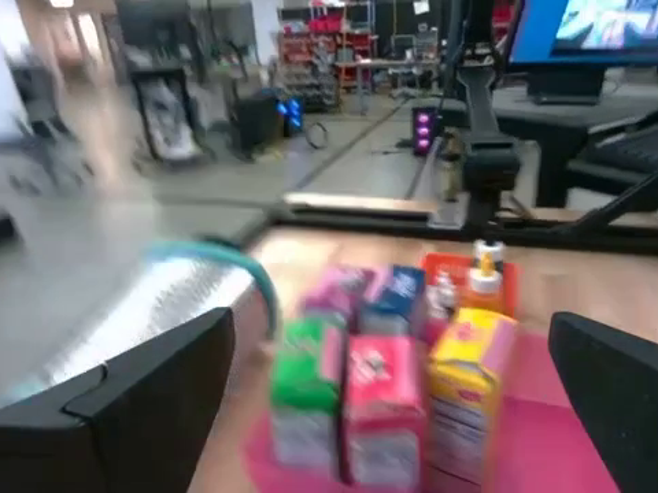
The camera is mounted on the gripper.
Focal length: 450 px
Compute the depth of the boxes at (x=377, y=390) in camera coordinates. Roughly is fine. Reply in plain English.
Answer: From where the picture was taken, the boxes at (x=377, y=390) are about 250mm away.
I'm the arm. In my wrist camera, how far is the boxes at (x=377, y=390) above or below where I'm pointing? Roughly is fine. Reply in plain English.
Answer: The TCP, moving up or down in the tool frame to center on the boxes at (x=377, y=390), needs to go 104mm down.
